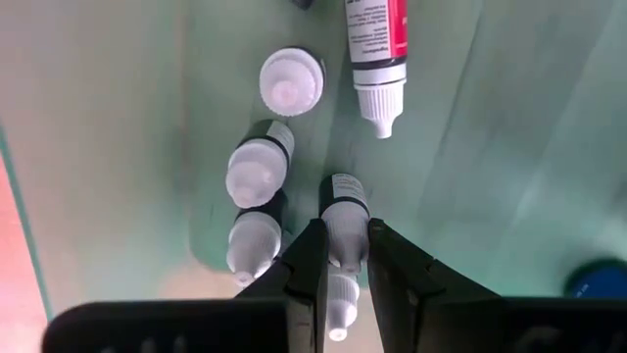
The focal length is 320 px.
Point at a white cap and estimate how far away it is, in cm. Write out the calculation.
Location: (292, 74)
Edge pixels: (291, 48), (291, 116)
Apparent size = 116 − 48 = 68 px
Physical size ≈ 1.7 cm
Depth = focal length × physical size ÷ apparent size = 320 × 1.7 ÷ 68 = 8.0 cm
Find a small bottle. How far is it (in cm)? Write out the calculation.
Location: (260, 160)
Edge pixels: (237, 148), (284, 181)
Apparent size = √((284 − 237)² + (181 − 148)²) = 57 px
Physical size ≈ 1.7 cm
Depth = focal length × physical size ÷ apparent size = 320 × 1.7 ÷ 57 = 9.5 cm
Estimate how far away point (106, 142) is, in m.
0.128
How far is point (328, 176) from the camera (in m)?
0.132
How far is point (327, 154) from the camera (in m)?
0.129
